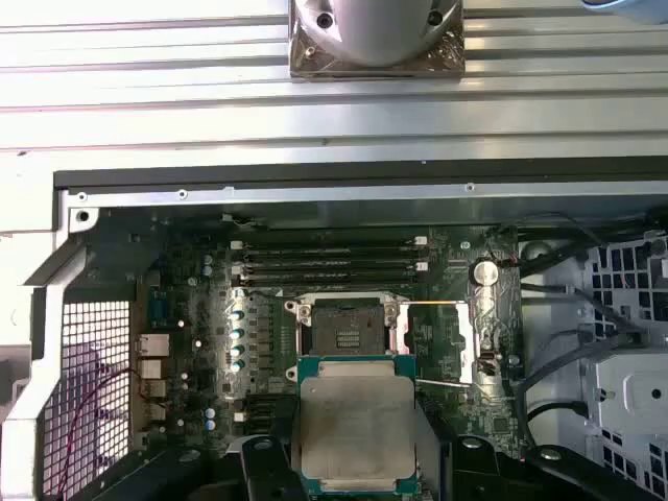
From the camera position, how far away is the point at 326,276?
0.342 meters

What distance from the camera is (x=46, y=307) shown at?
0.213 metres

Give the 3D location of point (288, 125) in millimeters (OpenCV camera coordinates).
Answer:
(-39, -119, 379)

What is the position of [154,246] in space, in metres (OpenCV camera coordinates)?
(-0.126, -0.006, 0.295)

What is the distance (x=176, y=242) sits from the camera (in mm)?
348

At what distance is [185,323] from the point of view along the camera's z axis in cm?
34.2

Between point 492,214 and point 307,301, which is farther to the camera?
point 307,301

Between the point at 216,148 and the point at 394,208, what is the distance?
0.189m

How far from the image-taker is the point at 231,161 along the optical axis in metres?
0.377

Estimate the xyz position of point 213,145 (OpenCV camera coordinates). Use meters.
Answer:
(-0.108, -0.100, 0.379)

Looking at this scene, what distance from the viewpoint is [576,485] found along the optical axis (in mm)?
95

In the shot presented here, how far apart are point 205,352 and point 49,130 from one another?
25.2 centimetres

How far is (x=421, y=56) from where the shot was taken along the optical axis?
368mm

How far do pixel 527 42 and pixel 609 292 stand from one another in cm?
23.8

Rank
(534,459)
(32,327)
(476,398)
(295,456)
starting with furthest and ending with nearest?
(476,398) > (32,327) > (295,456) > (534,459)

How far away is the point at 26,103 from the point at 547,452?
1.551 feet

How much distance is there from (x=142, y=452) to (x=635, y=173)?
35.9cm

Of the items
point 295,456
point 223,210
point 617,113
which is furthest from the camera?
point 617,113

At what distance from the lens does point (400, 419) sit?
0.516 ft

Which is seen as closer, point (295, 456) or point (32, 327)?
point (295, 456)

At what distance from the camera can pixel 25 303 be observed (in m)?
0.212

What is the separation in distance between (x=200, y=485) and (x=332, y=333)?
0.787 feet

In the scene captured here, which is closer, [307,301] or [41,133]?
[307,301]
